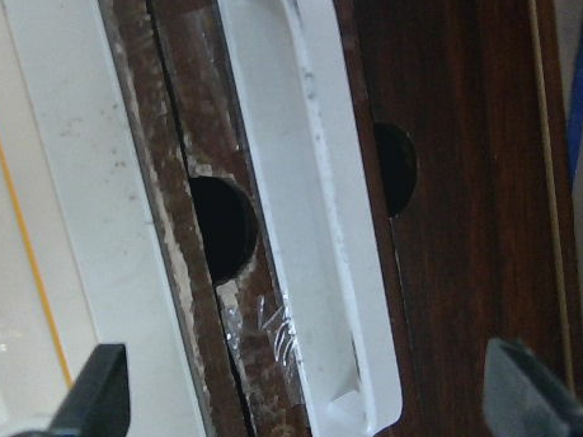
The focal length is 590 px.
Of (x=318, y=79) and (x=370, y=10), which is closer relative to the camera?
(x=318, y=79)

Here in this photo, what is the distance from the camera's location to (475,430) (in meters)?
0.284

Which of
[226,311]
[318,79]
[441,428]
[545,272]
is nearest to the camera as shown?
[318,79]

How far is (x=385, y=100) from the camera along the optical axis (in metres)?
0.235

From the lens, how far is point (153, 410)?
0.204m

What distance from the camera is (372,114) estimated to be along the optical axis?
0.765 ft

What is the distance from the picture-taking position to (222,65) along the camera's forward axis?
19.6 centimetres

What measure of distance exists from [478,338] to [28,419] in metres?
0.192

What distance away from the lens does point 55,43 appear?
0.173m

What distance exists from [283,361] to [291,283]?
0.031 metres

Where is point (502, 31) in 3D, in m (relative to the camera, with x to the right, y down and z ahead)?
(0.092, -0.082, 0.261)

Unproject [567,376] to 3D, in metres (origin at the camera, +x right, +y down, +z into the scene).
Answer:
(0.141, 0.081, 0.313)

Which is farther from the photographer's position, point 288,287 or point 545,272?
point 545,272

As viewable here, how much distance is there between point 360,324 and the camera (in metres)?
0.195

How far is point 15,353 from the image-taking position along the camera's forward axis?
0.181 meters

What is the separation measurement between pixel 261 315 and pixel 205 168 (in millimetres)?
57

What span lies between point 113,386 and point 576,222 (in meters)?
0.261

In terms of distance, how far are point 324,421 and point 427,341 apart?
0.207 ft

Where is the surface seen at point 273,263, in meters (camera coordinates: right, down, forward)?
(-0.006, 0.016, 0.214)

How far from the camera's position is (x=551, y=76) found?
0.280m

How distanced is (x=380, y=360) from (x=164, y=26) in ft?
0.424

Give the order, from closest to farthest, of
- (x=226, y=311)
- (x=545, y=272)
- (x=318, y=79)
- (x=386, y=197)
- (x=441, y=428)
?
(x=318, y=79) < (x=226, y=311) < (x=386, y=197) < (x=441, y=428) < (x=545, y=272)

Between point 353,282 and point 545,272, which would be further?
point 545,272
